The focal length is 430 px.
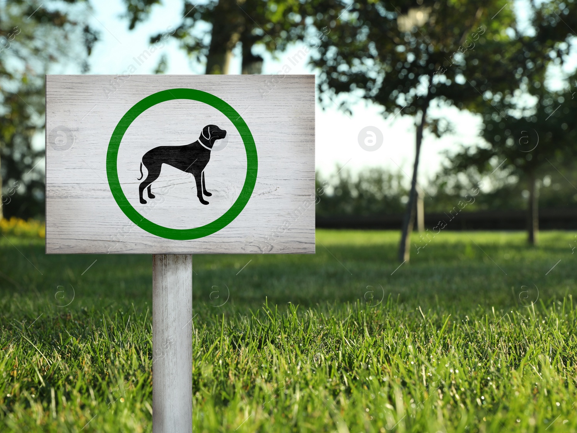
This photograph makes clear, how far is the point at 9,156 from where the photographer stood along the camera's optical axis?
2925 cm

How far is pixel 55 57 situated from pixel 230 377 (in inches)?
361

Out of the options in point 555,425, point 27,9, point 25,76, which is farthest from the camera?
point 27,9

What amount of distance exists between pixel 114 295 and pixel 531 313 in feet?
13.2

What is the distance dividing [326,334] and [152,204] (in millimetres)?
1356

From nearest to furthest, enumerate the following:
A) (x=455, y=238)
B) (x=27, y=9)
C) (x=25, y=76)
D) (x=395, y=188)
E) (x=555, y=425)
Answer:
(x=555, y=425)
(x=25, y=76)
(x=27, y=9)
(x=455, y=238)
(x=395, y=188)

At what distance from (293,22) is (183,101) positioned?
7.20 m

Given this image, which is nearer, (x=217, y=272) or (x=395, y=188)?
(x=217, y=272)

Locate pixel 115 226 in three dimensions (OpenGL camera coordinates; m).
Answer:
(-0.75, -0.04, -1.87)

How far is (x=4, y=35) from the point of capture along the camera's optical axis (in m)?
7.78

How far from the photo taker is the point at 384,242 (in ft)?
45.4

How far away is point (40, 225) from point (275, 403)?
16225 mm

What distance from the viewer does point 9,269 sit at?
5597mm

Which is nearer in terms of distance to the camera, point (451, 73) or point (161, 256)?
point (161, 256)

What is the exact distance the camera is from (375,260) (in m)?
8.43

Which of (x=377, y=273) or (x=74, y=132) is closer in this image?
(x=74, y=132)

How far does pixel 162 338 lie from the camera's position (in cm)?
195

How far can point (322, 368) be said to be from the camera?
2.13 metres

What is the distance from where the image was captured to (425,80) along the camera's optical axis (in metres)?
7.21

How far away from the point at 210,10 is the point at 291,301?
19.4 feet

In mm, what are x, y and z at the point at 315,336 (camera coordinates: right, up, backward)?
(160, -707, -2531)

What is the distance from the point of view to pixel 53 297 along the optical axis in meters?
4.45

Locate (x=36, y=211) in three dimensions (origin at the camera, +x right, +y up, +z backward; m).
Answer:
(-13.27, 0.24, -22.88)
